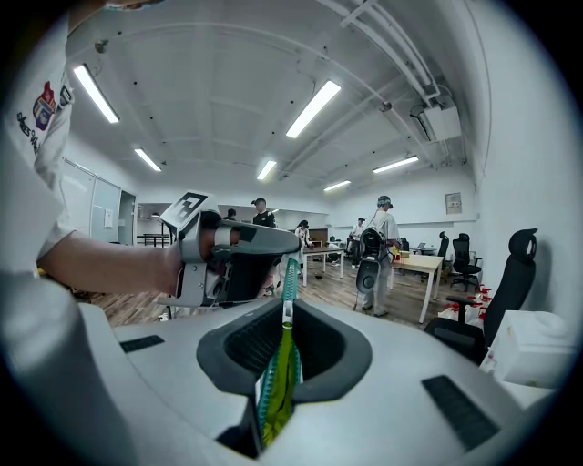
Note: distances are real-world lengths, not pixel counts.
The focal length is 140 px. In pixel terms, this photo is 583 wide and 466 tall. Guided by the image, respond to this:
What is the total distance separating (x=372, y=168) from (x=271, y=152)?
3.299 metres

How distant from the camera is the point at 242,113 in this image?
2.422 meters

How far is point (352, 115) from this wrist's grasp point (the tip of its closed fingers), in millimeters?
3306

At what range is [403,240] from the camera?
354.5cm

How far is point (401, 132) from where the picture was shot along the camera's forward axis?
218.6 cm

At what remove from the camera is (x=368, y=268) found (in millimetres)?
1675

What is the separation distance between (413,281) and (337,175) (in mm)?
4114

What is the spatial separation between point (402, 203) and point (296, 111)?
402.8 cm

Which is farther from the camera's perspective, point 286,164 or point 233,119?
point 286,164

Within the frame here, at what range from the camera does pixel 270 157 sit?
4155mm

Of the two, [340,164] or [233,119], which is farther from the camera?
[340,164]

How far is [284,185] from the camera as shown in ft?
18.162

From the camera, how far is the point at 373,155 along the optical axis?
3.274m

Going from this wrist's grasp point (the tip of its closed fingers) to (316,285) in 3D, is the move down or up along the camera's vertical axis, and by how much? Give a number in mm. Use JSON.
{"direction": "down", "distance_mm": 1161}

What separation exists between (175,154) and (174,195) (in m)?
1.429

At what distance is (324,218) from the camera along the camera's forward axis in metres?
6.349

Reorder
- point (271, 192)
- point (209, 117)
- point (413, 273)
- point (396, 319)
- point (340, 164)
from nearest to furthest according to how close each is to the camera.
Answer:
point (396, 319) → point (209, 117) → point (413, 273) → point (340, 164) → point (271, 192)

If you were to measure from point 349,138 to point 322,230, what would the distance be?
13.015ft

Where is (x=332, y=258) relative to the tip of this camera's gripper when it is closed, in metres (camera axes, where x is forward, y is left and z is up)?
(4.982, -1.697, -1.047)

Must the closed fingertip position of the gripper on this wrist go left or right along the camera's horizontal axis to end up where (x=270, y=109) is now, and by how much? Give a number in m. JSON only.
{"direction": "left", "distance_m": 0.394}

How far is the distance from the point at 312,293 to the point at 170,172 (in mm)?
5904

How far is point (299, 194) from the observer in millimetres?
5769

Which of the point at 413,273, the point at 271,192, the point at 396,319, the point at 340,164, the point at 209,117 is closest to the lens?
the point at 396,319

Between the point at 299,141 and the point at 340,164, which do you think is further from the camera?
the point at 340,164

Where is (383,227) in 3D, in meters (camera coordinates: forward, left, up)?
(1.585, -1.224, 0.032)

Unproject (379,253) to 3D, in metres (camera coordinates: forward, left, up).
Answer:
(1.574, -1.166, -0.298)

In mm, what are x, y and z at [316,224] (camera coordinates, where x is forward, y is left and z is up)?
(6342, -1288, 286)
